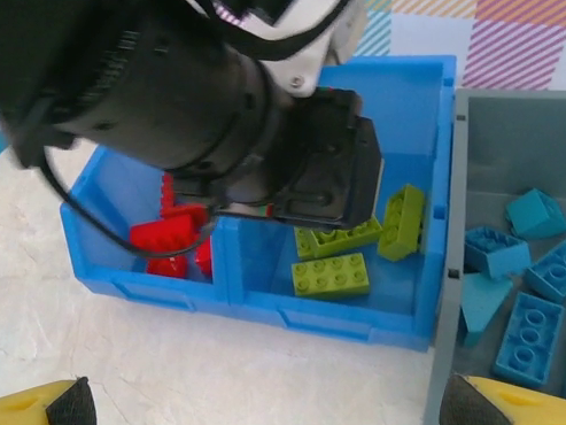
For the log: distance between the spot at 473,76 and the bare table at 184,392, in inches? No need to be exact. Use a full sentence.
The distance separating the spot at 473,76 and the bare table at 184,392 is roughly 18 inches.
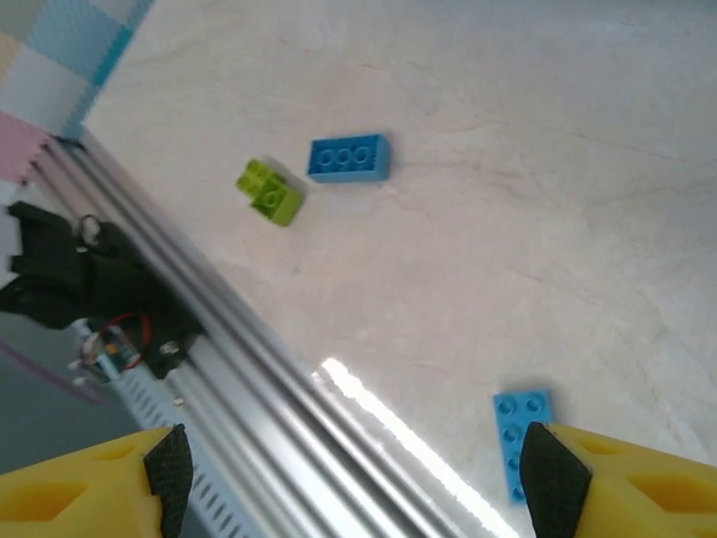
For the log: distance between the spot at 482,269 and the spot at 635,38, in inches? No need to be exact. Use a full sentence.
The distance separating the spot at 482,269 and the spot at 635,38 is roughly 7 inches.
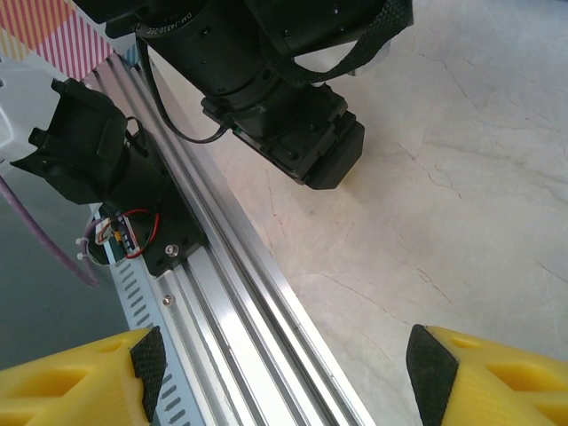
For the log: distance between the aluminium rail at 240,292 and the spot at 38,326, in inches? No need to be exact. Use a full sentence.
The distance separating the aluminium rail at 240,292 and the spot at 38,326 is roughly 10 inches.
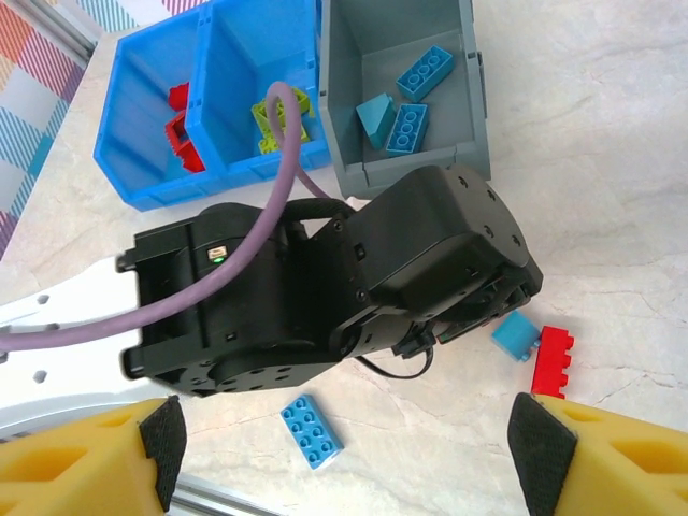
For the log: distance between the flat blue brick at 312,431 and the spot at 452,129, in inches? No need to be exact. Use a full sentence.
The distance separating the flat blue brick at 312,431 and the spot at 452,129 is roughly 14 inches.
